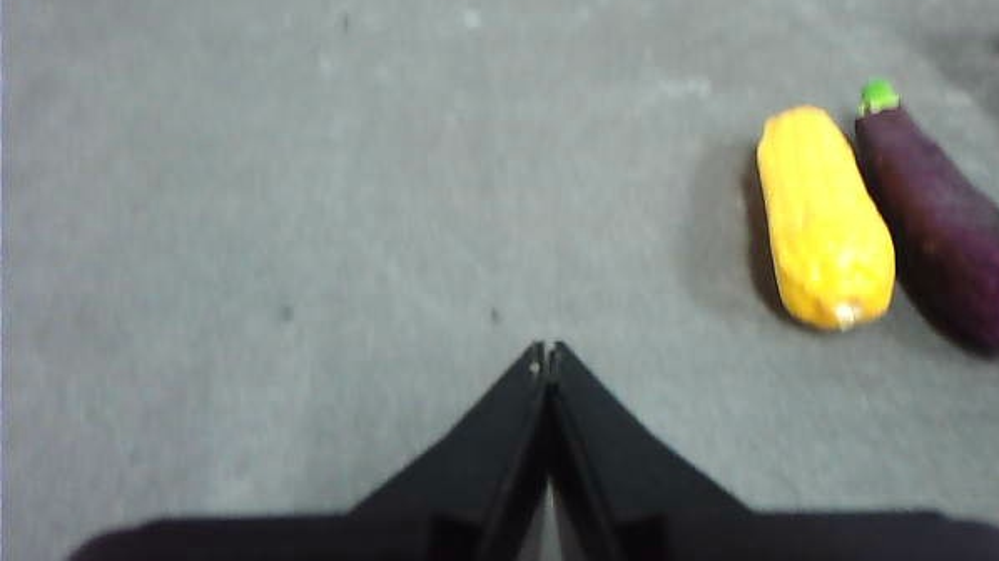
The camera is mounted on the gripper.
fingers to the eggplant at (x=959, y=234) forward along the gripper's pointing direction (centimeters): 14.4
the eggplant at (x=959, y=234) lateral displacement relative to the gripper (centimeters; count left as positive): -15.1
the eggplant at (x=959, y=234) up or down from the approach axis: down
